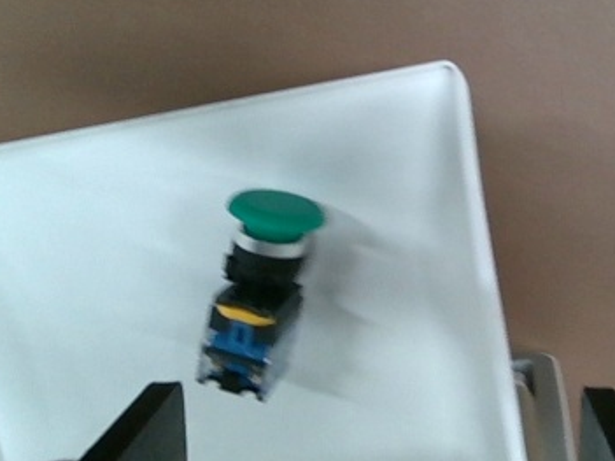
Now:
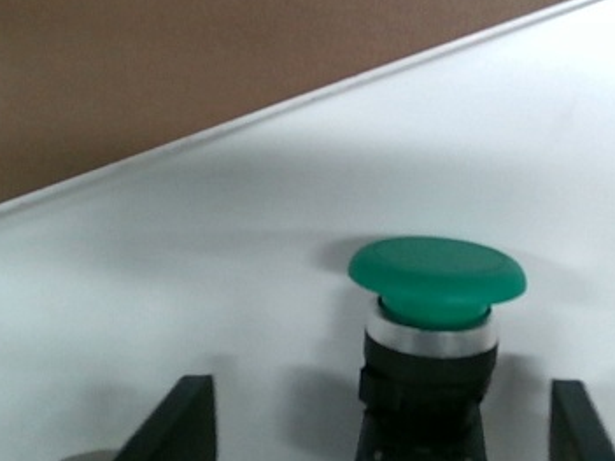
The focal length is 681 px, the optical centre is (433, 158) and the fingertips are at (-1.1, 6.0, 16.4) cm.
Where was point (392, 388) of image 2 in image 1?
[233, 268]
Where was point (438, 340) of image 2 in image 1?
[269, 247]
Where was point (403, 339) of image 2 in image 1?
[249, 244]
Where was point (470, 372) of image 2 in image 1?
[284, 266]
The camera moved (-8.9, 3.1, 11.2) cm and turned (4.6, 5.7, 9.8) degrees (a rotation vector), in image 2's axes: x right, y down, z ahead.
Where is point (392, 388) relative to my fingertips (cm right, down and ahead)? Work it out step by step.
Same point in image 1: (233, 268)
Lens distortion: small
With the camera's turn undone = (233, 268) rotated by (-4.6, -5.7, -9.8) degrees = (181, 370)
Shift in x = 181 - 392 = -211 px
Pixels from centre = 181 - 433 = -252 px
Depth = (focal length * move right - pixels from centre * move ahead) / shift = (681 * (-8.9) - (-252) * 11.2) / (-211) = (-6060.9 - (-2822.4)) / (-211) = -3238.5 / (-211) = 15.3 cm
Right of the camera = (x - centre x) * depth / focal length = (392 - 433) * 15.3 / 681 = -0.9 cm
Down from the camera = (y - centre y) * depth / focal length = (388 - 158) * 15.3 / 681 = 5.2 cm
Offset = (right, down, depth) - fingertips = (-0.9, 5.2, 15.3) - (-1.1, 6.0, 16.4) = (0.2, -0.8, -1.1) cm
Between the fingers? yes
